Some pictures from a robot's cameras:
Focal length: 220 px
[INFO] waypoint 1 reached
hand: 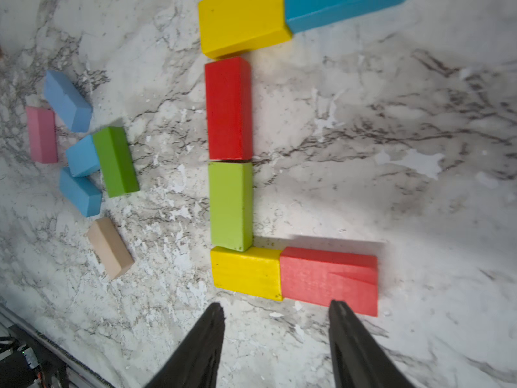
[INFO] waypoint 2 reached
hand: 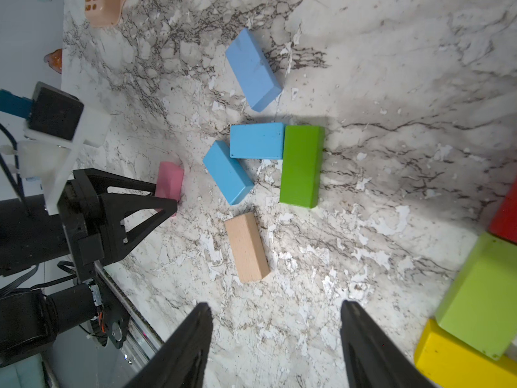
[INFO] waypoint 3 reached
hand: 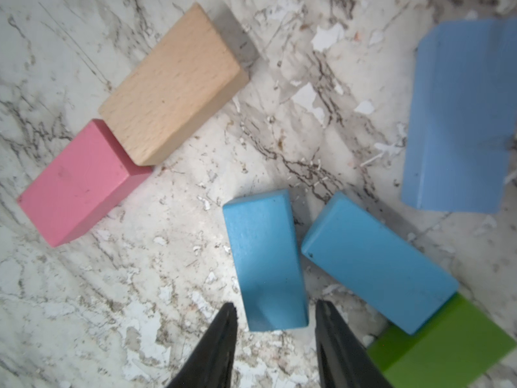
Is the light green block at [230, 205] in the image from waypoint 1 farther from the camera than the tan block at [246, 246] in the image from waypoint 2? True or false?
false

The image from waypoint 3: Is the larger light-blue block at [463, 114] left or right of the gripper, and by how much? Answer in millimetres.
right 67mm

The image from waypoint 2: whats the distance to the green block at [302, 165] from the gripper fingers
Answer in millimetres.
roughly 108mm

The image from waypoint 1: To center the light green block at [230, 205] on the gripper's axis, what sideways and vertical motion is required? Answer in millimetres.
left 30mm and up 10mm

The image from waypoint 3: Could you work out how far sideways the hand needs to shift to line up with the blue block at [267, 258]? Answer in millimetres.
left 2mm

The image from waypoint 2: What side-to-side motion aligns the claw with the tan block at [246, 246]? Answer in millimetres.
left 25mm

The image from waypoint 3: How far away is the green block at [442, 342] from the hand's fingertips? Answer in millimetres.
roughly 70mm

